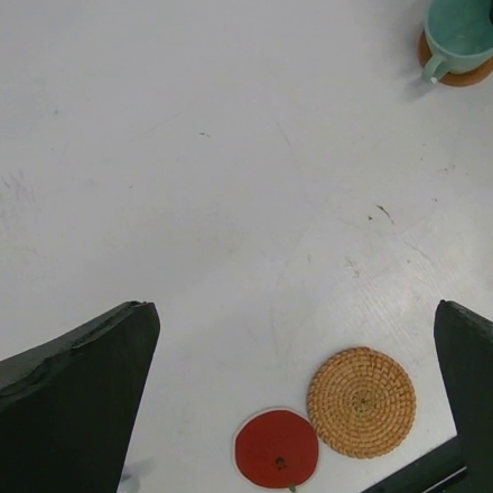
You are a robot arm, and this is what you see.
1. Please say whether the tan coaster @ (x=361, y=396) is narrow enough for gripper fingers that open to 150 mm.
Yes.
2. With the gripper camera view in mind, would the red coaster @ (x=275, y=443) be narrower than 130 mm?
Yes.
3. Horizontally in the image, is the tan coaster @ (x=361, y=396) on the left or the right of the red coaster @ (x=275, y=443)?
Right.
